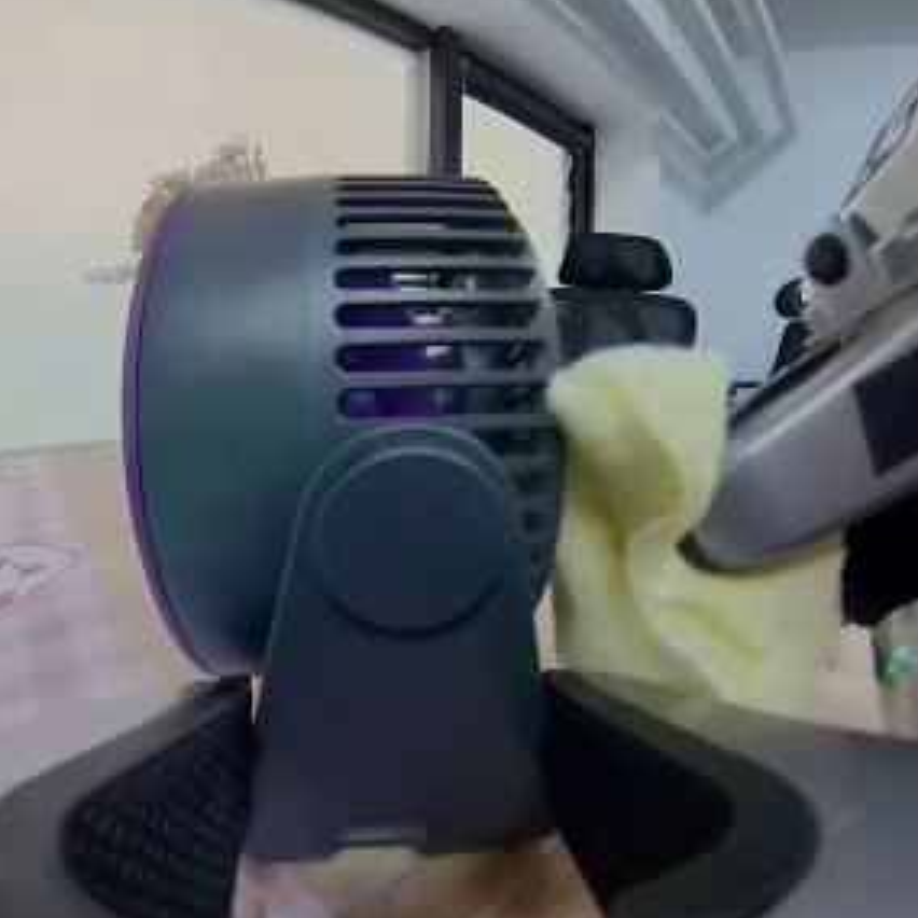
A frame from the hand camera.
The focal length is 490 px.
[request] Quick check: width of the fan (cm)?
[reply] 7.2 centimetres
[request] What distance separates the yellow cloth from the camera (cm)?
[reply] Roughly 7.3 centimetres from the viewpoint.
